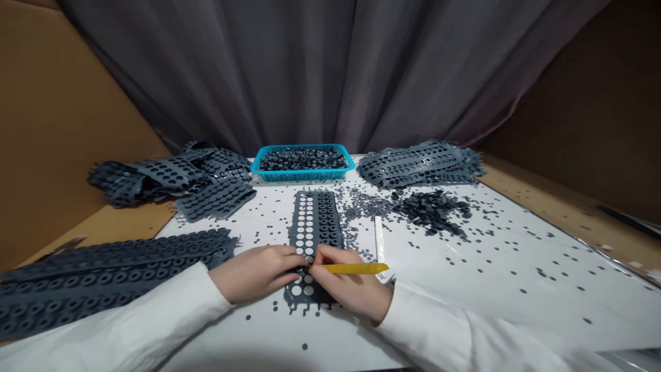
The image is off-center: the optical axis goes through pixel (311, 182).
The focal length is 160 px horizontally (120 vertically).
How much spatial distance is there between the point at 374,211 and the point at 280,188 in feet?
0.81

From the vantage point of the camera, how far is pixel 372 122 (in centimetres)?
51.3

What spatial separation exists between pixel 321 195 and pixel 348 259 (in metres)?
0.21

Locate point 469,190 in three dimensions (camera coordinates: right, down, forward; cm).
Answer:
(41.6, 2.8, 42.3)

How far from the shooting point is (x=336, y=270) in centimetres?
20.6

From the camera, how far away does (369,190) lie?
1.414 feet

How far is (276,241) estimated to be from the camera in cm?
30.6

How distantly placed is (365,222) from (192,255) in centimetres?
31.3

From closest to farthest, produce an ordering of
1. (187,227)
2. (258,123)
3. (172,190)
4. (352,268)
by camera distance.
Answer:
(352,268), (187,227), (172,190), (258,123)

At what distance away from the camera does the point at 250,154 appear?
584mm

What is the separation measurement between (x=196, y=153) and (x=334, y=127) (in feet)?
1.39

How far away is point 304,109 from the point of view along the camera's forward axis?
0.47 metres

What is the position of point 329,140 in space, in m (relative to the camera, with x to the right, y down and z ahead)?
(0.064, -0.194, 0.552)

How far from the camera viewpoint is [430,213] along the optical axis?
33.7cm

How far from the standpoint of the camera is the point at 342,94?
0.42m

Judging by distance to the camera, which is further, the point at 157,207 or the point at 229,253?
the point at 157,207

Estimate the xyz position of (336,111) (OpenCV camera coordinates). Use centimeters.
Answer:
(7.5, -27.0, 46.1)

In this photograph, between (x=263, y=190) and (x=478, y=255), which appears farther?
(x=263, y=190)

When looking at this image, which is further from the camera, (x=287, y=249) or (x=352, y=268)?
(x=287, y=249)

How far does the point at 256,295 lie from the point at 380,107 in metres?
0.62

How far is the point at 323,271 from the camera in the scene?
20.5 centimetres

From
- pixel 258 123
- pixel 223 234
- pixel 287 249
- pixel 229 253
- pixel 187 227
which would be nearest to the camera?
pixel 287 249

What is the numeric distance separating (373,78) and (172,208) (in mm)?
637
